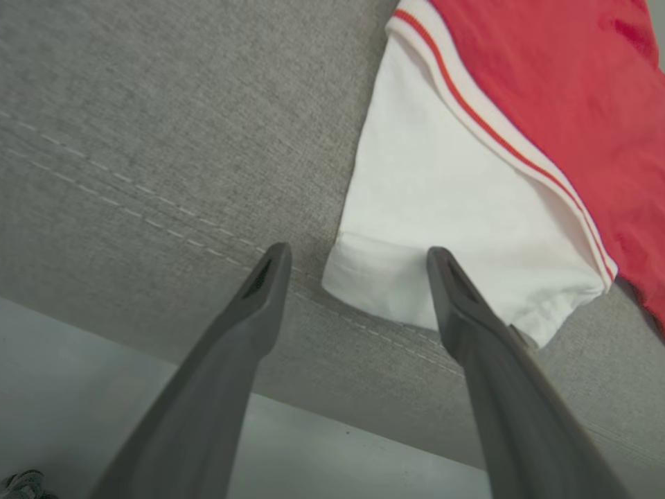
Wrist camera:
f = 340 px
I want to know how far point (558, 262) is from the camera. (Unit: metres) About 0.138 metres.
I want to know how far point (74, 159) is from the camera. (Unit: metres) About 0.088 metres.
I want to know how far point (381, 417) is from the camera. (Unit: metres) About 0.145 metres.
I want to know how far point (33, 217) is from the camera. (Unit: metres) About 0.092 metres.
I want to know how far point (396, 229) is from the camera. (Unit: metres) About 0.119 metres.
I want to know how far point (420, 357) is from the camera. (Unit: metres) About 0.134 metres.
